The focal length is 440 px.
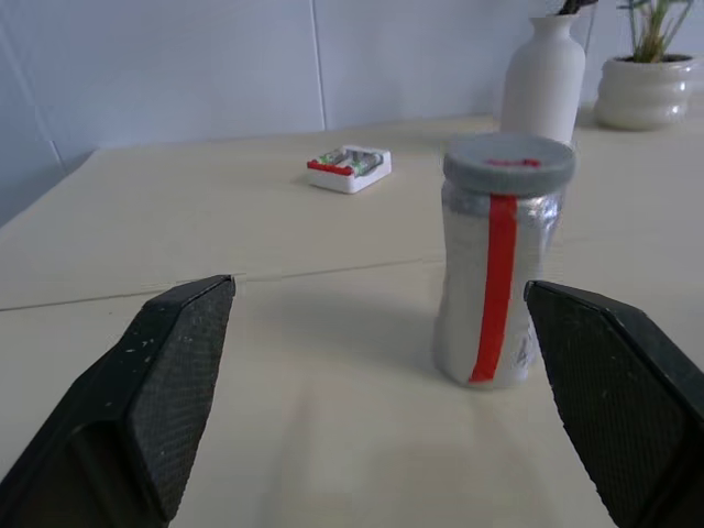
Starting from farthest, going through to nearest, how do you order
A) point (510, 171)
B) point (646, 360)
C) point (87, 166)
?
1. point (87, 166)
2. point (510, 171)
3. point (646, 360)

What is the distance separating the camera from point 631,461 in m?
0.07

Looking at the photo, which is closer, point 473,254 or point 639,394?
point 639,394

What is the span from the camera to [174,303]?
0.251 feet

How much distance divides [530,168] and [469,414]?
111mm

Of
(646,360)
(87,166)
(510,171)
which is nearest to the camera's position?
(646,360)

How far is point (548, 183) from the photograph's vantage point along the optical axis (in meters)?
0.15

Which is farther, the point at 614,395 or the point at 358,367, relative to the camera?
the point at 358,367

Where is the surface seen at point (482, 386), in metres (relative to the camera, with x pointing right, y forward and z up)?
(0.062, 0.205, -0.058)

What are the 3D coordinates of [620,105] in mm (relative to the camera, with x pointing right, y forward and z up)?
(342, 547, 204)

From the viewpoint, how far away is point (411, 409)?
200 mm

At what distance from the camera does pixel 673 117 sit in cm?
52.7

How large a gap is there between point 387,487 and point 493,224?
0.11 metres

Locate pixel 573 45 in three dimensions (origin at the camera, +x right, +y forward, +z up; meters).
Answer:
(0.230, 0.446, 0.228)

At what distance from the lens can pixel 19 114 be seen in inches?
25.21

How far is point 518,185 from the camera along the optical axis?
0.498 ft

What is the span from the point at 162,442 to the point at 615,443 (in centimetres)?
7.1

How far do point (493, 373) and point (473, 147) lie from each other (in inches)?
3.97

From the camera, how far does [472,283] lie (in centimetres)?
17.5

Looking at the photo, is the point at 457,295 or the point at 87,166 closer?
the point at 457,295

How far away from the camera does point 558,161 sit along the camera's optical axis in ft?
0.51

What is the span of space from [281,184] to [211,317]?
1.341 feet

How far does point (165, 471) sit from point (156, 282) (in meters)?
0.27
